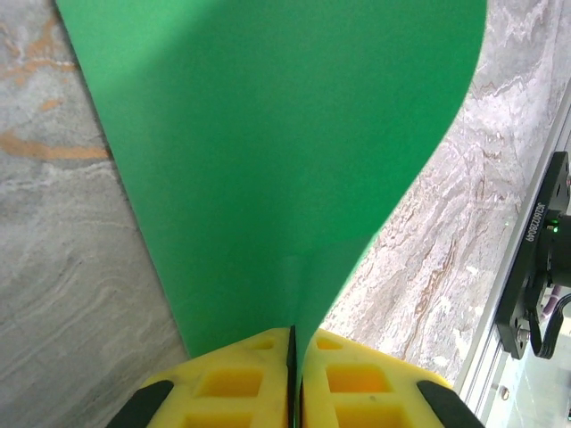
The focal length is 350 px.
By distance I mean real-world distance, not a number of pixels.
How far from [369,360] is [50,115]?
0.247ft

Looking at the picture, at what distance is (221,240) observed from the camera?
0.086 m

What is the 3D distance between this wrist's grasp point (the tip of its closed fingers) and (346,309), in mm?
41

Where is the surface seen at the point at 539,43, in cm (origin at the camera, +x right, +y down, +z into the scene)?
(19.3, -13.3, 26.8)

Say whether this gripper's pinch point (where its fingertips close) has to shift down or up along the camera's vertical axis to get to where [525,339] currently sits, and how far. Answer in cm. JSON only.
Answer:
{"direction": "down", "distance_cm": 6.6}

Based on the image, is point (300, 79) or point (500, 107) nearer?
point (300, 79)

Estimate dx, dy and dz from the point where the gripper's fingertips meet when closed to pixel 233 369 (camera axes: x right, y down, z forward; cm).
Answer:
(-1.3, -0.4, -2.4)

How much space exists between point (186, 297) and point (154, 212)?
22mm

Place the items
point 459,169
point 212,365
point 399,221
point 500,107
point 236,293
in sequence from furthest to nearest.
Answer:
point 500,107 → point 459,169 → point 399,221 → point 236,293 → point 212,365

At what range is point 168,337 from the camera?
8.1 centimetres

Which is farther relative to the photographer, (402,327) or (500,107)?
(500,107)

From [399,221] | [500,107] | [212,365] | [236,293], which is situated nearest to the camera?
[212,365]

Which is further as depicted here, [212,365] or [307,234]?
[307,234]

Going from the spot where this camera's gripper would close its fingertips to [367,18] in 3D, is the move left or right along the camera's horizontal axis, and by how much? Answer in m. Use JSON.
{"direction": "right", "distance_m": 0.017}

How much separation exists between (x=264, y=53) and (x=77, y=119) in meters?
0.044

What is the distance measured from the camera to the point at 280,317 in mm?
97

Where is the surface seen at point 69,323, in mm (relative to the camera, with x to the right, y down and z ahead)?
(-42, 21, 67)

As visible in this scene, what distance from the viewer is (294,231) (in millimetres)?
95

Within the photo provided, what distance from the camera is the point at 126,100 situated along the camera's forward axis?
0.069 meters

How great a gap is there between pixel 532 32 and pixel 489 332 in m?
0.222

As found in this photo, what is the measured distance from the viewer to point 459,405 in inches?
2.19

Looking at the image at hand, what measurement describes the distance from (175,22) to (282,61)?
0.084ft

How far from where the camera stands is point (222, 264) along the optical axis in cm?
8.7

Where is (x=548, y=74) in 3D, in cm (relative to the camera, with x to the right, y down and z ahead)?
(22.0, -12.0, 29.5)

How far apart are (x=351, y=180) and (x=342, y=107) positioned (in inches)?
0.74

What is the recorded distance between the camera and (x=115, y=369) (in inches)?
2.89

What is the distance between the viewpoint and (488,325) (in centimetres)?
25.2
